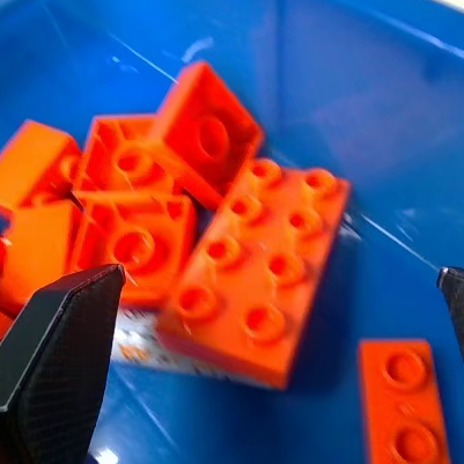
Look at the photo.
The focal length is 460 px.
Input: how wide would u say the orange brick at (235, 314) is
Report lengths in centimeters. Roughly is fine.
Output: The orange brick at (235, 314) is approximately 3cm in width.
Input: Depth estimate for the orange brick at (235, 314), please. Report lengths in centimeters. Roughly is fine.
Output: The orange brick at (235, 314) has a depth from the camera of 11cm.
